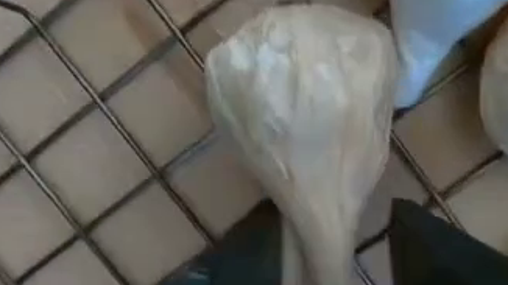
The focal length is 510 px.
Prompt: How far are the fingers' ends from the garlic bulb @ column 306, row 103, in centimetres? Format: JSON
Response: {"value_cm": 3.2}

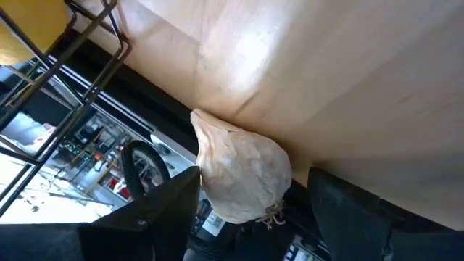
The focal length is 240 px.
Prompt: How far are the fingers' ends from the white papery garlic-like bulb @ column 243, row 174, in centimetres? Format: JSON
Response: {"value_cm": 1.8}

